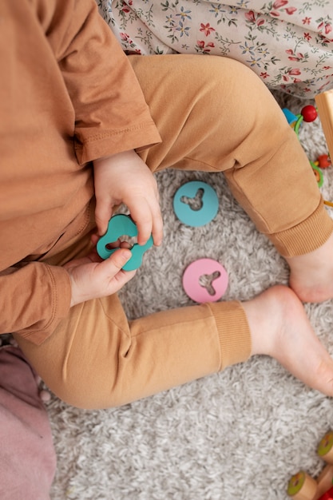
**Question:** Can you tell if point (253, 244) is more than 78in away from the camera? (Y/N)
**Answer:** N.

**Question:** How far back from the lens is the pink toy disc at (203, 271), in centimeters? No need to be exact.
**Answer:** The camera is 90cm from the pink toy disc at (203, 271).

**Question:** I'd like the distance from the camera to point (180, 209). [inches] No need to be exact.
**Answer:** Depth: 36in.

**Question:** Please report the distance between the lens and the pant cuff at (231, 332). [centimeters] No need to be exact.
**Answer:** Roughly 85cm.

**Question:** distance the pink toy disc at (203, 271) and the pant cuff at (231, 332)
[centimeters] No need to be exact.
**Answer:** roughly 9cm

